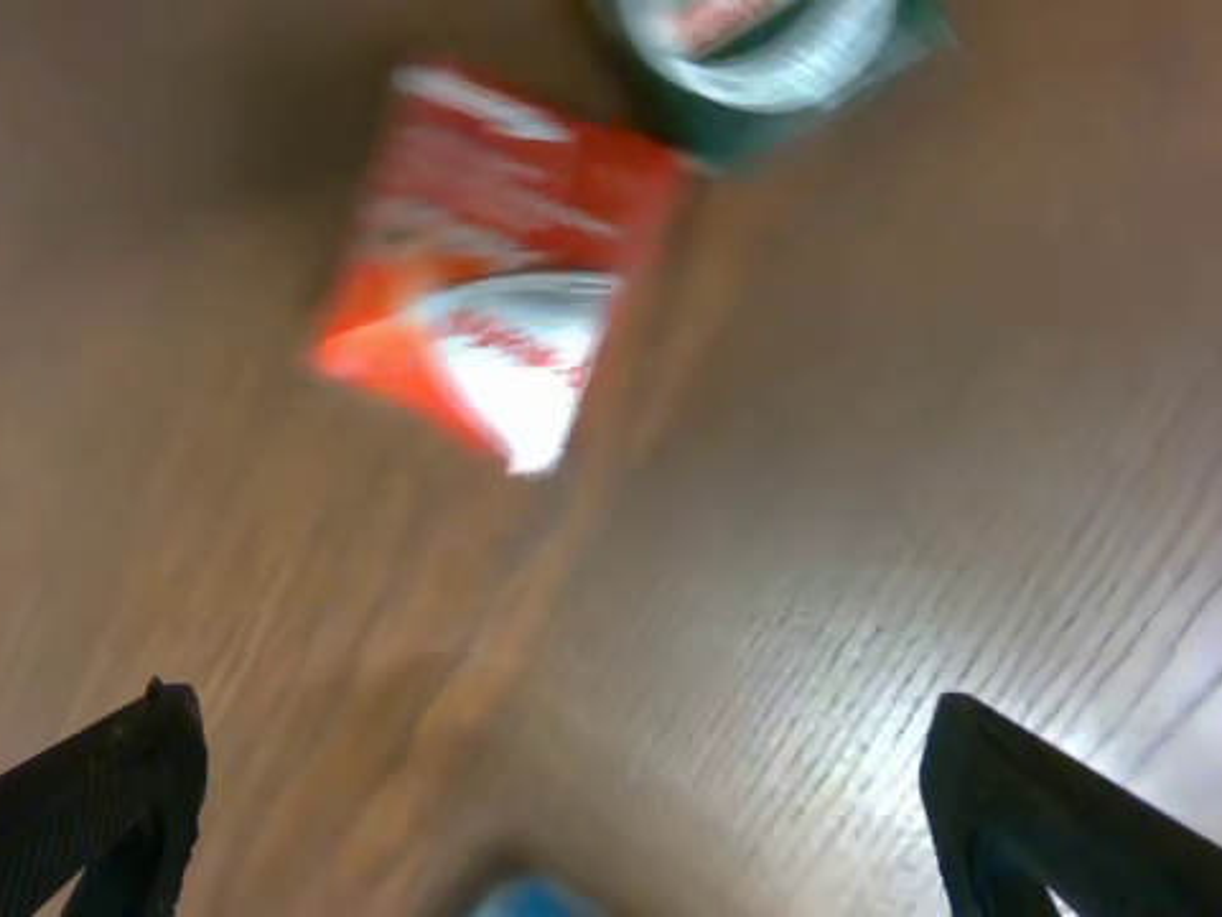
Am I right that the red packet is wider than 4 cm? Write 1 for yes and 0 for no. 1
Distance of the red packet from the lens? The red packet sits about 19.7 cm away.
